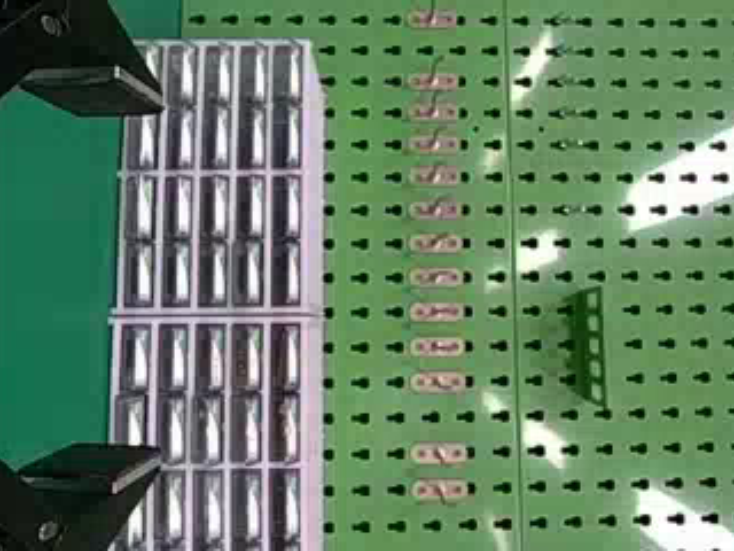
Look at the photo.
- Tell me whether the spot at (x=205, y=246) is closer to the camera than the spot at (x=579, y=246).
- yep
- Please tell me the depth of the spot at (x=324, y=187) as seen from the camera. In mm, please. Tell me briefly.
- About 732 mm from the camera.
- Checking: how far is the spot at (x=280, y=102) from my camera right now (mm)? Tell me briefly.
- About 592 mm from the camera.
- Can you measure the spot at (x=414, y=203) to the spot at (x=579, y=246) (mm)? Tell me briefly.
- That's roughly 251 mm.
